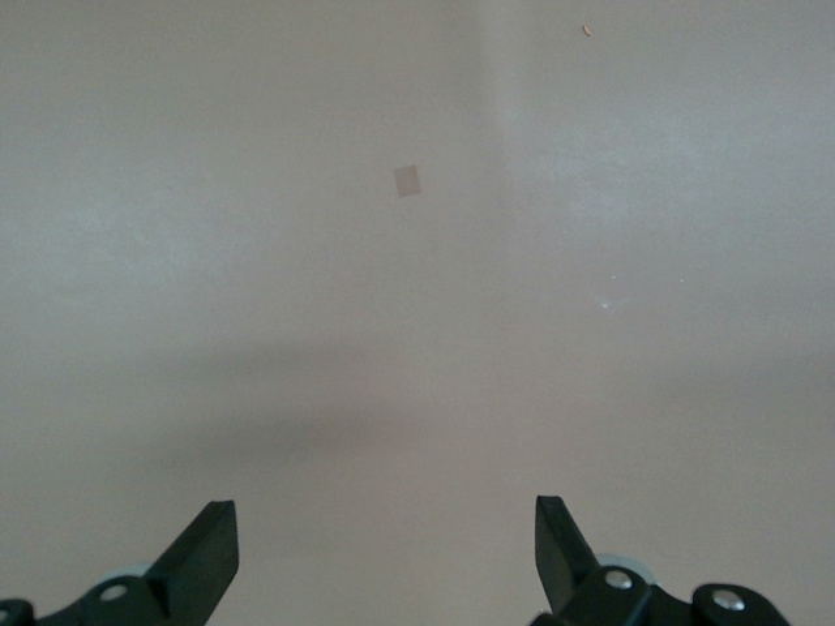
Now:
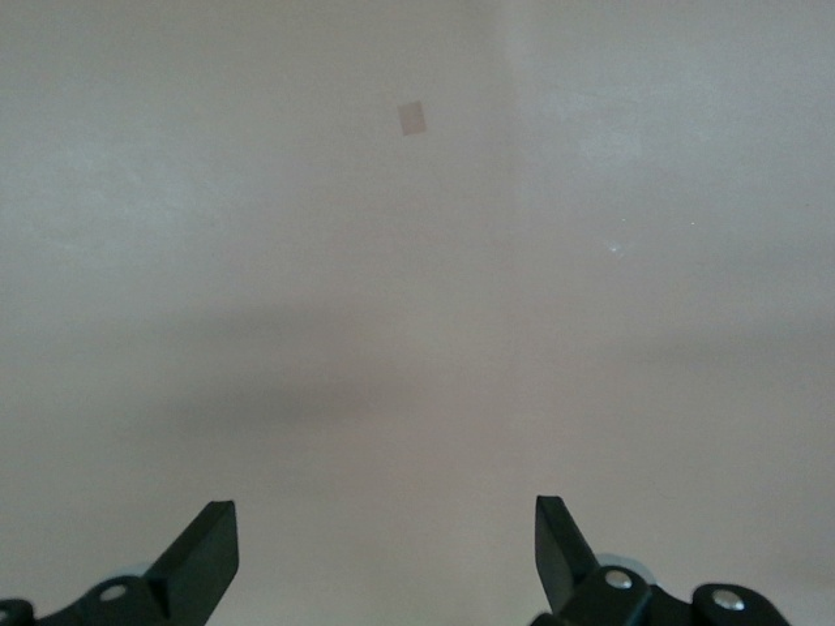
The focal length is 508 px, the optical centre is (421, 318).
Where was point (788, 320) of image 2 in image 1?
[780, 374]
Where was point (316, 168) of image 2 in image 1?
[315, 228]
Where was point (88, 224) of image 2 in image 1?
[93, 281]
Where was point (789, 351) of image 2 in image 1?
[784, 405]
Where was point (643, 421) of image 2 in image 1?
[640, 476]
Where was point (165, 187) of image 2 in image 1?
[169, 245]
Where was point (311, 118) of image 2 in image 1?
[310, 180]
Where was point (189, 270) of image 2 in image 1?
[190, 325]
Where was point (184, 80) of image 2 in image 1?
[191, 145]
